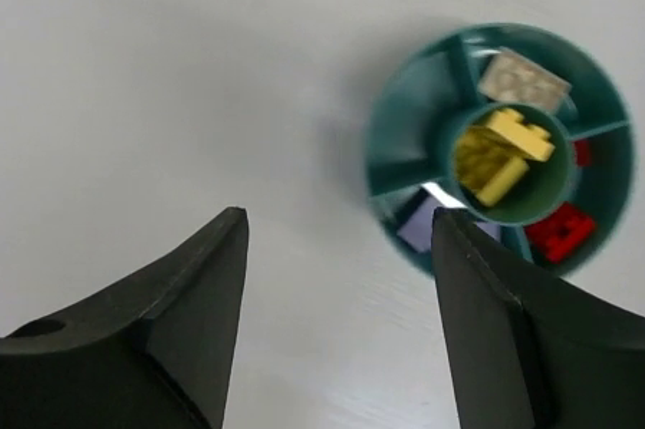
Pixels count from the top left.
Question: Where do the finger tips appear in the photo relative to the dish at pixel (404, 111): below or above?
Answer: below

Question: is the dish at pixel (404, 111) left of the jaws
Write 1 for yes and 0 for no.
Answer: 0

